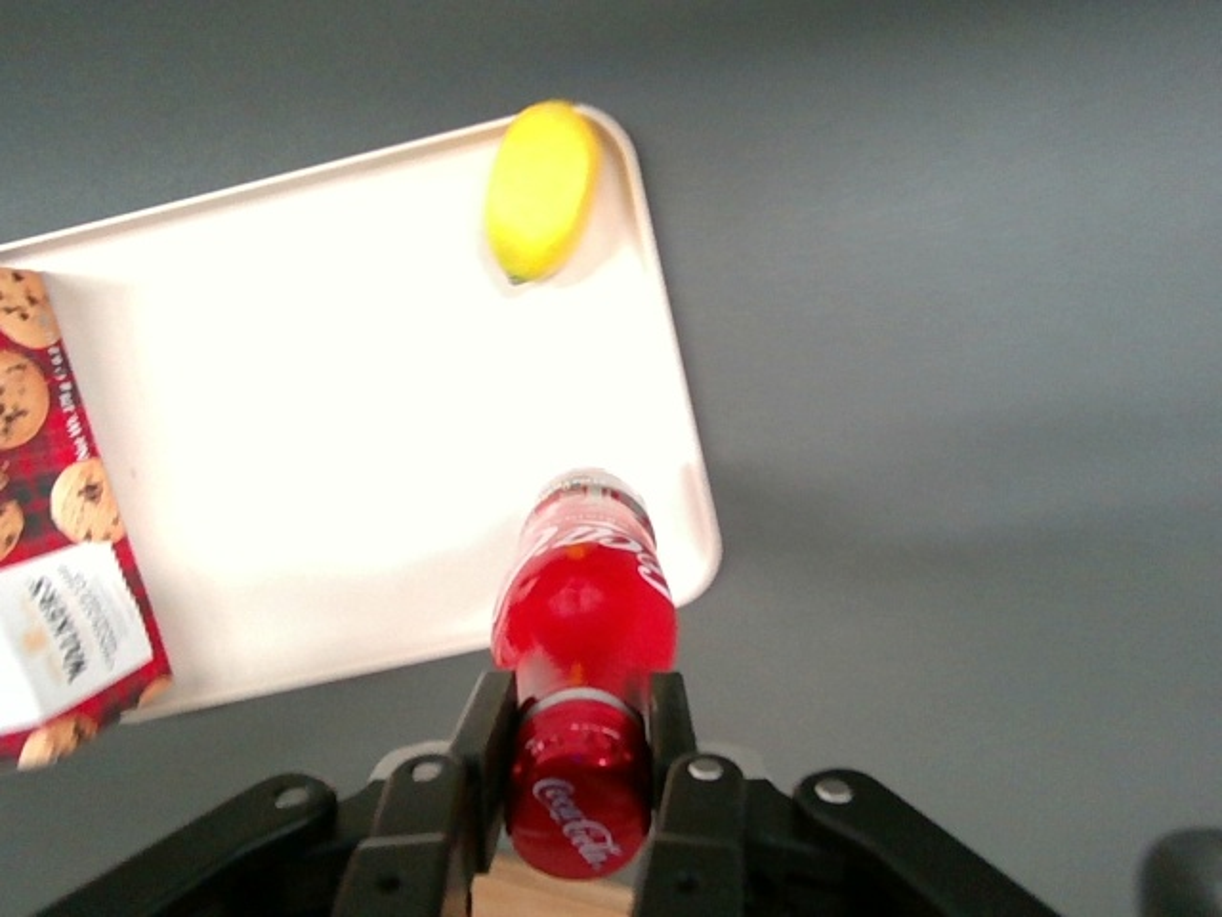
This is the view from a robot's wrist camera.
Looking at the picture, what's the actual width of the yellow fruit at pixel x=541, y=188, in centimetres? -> around 4.6 centimetres
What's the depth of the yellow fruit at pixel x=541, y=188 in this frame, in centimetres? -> around 32.0 centimetres
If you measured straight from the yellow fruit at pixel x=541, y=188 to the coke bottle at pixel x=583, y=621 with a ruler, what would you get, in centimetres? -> around 22.0 centimetres
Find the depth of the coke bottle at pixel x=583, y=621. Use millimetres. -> around 166 millimetres
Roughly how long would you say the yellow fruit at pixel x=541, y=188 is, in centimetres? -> around 8.1 centimetres
